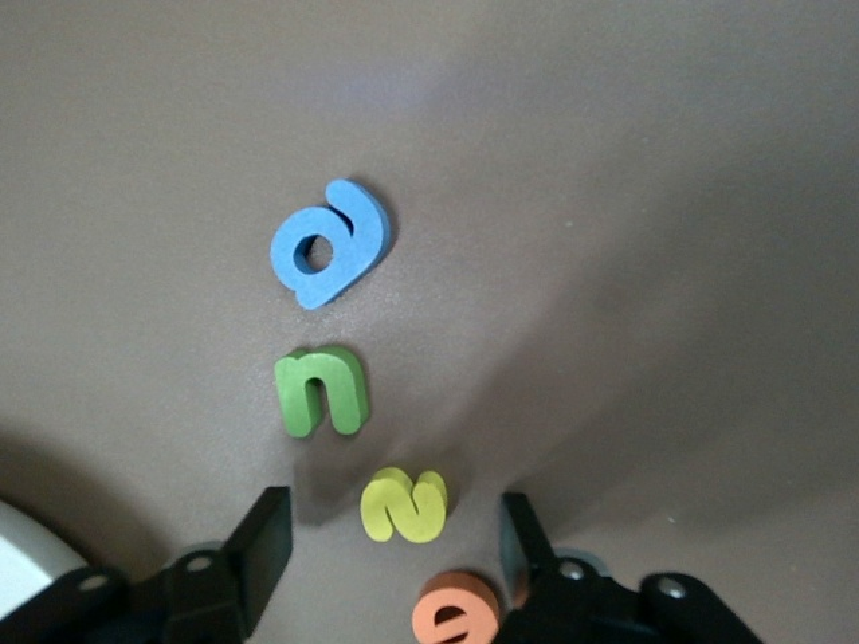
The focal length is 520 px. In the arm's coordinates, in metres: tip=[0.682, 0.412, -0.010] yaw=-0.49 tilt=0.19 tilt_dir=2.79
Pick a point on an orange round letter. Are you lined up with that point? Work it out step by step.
Orange round letter: at (457, 611)
Spot straight below the gripper: (398, 513)
Offset right in the image ≈ 0.019 m
Offset up in the image ≈ -0.024 m
Image right, in the arm's axes = (cos(yaw), sin(yaw)) = (cos(-0.49), sin(-0.49)) = (0.882, -0.471)
Image up, in the arm's axes = (-sin(yaw), cos(yaw)) = (0.471, 0.882)
Move = offset right × image right + offset up × image up = 0.019 × (0.882, -0.471) + (-0.024) × (0.471, 0.882) = (0.005, -0.030) m
Goal = tip + move = (0.682, 0.412) + (0.005, -0.030) = (0.687, 0.382) m
Length of the move = √(0.005² + (-0.030)²) = 0.030 m
Lined up (within 0.02 m)? 0.030 ≥ 0.02, so no
